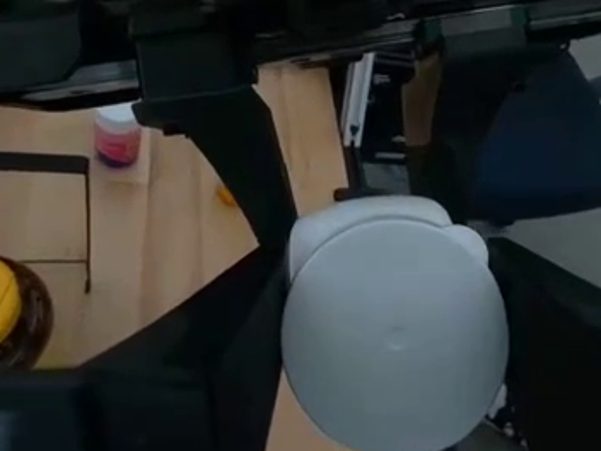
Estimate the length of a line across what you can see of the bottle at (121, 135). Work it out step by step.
True size ~ 3.5 cm
Edges: (96, 135), (140, 135)
Apparent size = 140 - 96 = 44 px
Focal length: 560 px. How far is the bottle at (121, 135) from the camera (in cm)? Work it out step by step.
Depth = focal length * true size / apparent size = 560 * 3.5 / 44 = 44.5 cm
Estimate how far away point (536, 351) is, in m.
0.084
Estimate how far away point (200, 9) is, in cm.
12.9
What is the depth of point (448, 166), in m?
0.145
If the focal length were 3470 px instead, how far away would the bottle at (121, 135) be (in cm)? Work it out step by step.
Depth = focal length * true size / apparent size = 3470 * 3.5 / 44 = 276.0 cm
